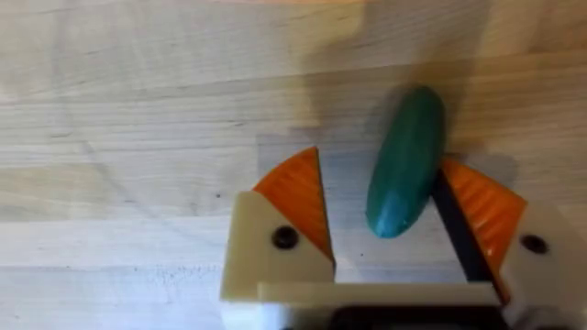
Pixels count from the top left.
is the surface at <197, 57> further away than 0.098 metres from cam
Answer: yes
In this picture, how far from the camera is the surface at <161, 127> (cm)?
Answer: 21 centimetres
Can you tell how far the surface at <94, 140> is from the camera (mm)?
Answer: 214 millimetres
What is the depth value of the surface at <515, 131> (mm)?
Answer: 183 millimetres
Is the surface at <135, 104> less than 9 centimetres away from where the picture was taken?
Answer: no
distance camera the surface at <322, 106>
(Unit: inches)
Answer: 7 inches
